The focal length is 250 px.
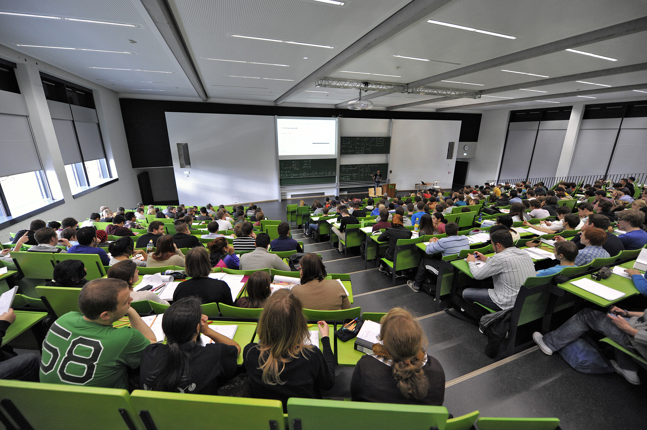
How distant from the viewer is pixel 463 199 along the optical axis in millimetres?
7301

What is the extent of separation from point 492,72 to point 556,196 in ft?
14.5

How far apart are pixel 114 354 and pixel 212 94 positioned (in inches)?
410

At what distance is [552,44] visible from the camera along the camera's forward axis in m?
4.75

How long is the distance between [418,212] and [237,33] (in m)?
5.00

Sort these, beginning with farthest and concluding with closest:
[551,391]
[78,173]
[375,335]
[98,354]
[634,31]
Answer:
[78,173]
[634,31]
[551,391]
[375,335]
[98,354]

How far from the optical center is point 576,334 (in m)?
2.51

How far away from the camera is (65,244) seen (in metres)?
3.85

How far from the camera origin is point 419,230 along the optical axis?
4340mm

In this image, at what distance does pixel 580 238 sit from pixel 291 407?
4308 millimetres

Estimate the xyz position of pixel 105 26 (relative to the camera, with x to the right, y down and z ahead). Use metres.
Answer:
(-3.45, -2.98, 3.93)

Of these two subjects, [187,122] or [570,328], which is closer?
[570,328]

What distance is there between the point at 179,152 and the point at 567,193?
1463 cm

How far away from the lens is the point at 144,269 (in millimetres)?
2887

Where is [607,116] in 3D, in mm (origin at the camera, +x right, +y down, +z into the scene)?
(13076, -4555, 11469)

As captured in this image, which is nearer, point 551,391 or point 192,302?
point 192,302

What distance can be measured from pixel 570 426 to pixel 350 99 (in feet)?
37.2

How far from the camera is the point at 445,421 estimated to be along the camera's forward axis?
1114 mm

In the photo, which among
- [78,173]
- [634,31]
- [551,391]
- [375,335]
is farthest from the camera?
[78,173]

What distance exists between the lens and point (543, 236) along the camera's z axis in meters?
4.22

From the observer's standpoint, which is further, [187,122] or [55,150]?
[187,122]

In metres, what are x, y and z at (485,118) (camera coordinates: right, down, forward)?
(10.58, -6.27, 16.23)

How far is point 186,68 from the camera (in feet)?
19.9
